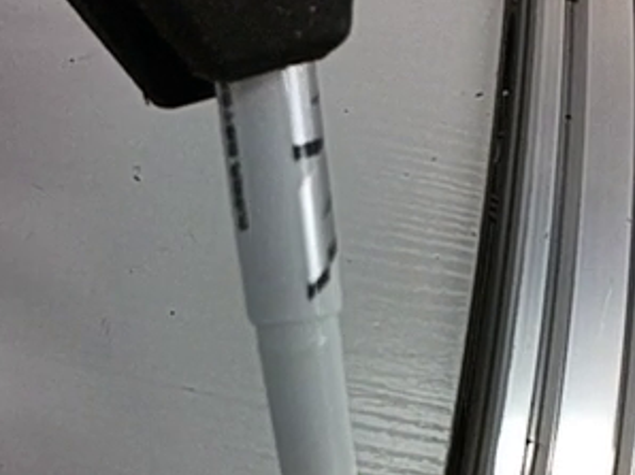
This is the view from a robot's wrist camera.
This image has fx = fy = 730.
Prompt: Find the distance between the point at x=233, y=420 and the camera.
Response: 0.207 meters.

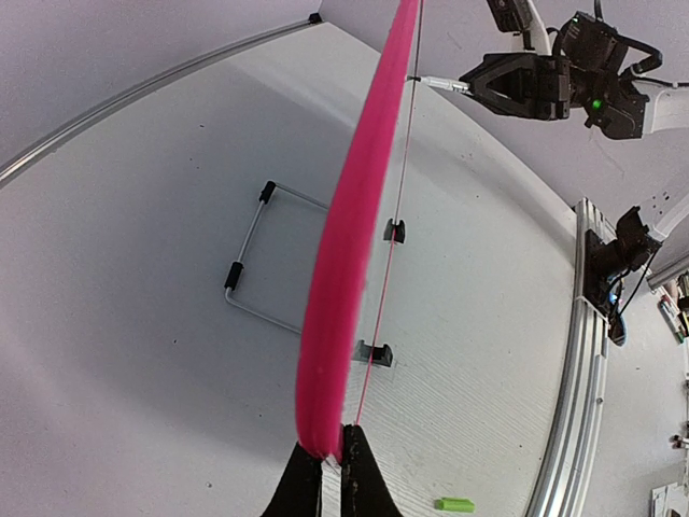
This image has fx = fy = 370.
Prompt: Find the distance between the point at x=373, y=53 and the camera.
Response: 0.700 meters.

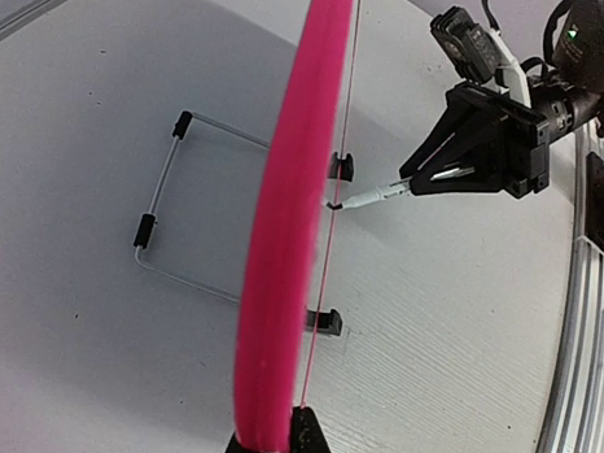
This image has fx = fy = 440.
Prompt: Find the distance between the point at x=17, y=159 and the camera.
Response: 0.325 meters.

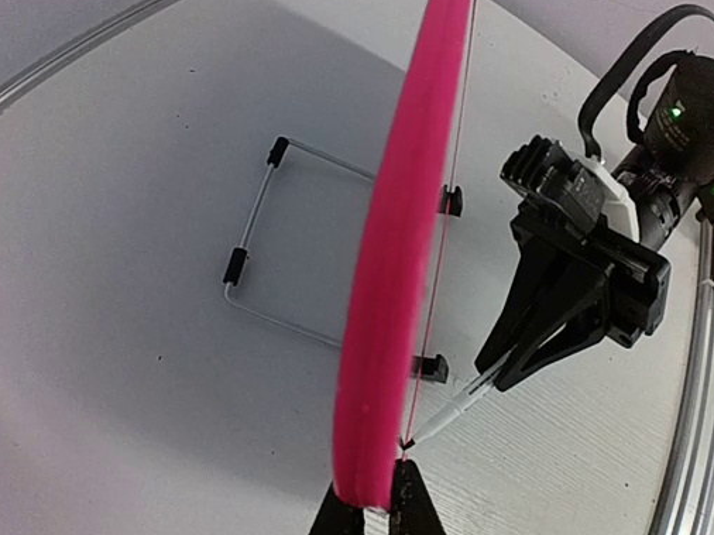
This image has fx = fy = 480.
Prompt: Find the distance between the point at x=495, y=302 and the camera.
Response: 0.402 meters.

